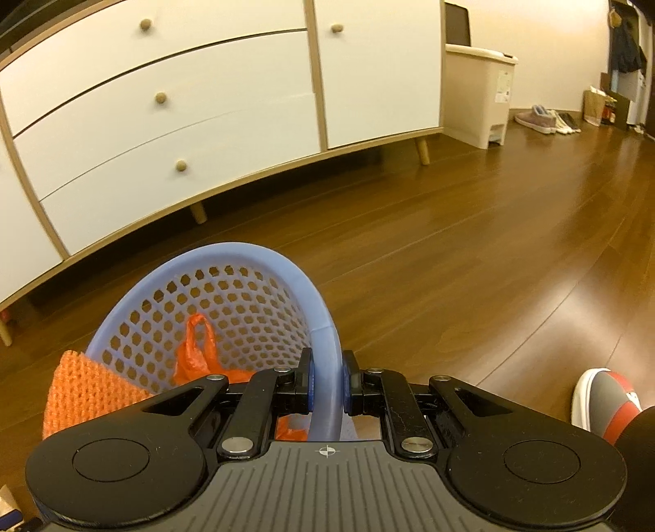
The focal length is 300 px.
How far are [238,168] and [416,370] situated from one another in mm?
570

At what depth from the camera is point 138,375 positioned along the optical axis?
0.188 meters

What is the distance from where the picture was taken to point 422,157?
0.951m

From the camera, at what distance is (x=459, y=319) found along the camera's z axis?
0.476 m

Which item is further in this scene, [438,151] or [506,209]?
[438,151]

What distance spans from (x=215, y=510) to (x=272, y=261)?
136 mm

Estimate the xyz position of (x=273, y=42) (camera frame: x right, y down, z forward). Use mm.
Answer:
(-81, -507, 502)

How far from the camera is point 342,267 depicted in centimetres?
61.7

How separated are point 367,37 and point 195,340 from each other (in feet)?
2.456

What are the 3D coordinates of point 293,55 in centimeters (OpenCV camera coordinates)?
(-3.9, -49.8, 54.0)

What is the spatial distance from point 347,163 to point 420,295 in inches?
26.47

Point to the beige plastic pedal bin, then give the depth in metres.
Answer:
[479,94], 0.894 metres

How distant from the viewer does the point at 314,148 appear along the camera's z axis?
0.727 m

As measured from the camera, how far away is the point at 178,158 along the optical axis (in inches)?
22.56

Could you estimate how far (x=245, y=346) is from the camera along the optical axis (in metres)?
0.230

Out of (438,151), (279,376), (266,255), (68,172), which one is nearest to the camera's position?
(279,376)

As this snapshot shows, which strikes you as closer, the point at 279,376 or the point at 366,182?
the point at 279,376

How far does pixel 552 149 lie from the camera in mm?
1164
